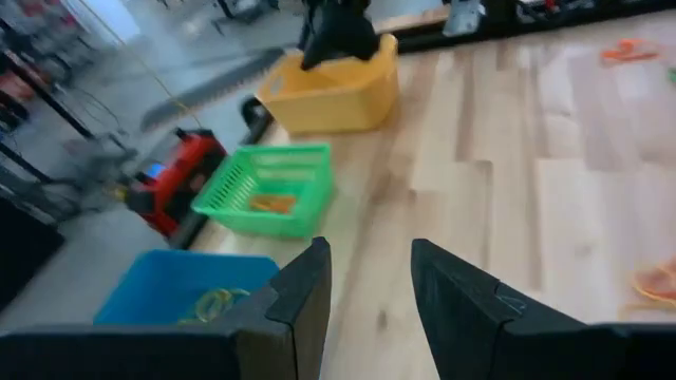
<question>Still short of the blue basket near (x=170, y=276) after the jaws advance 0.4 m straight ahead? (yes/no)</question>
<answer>No.</answer>
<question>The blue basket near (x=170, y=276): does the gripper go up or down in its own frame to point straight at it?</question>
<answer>Down.</answer>
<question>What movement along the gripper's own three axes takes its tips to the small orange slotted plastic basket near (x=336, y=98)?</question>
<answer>Left by 0.018 m; up by 0.019 m; forward by 0.370 m.</answer>
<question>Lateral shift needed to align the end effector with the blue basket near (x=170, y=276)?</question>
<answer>Left by 0.204 m.</answer>
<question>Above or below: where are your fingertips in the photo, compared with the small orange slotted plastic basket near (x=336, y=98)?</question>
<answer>Below.</answer>
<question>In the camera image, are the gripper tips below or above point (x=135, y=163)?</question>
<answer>Below.</answer>
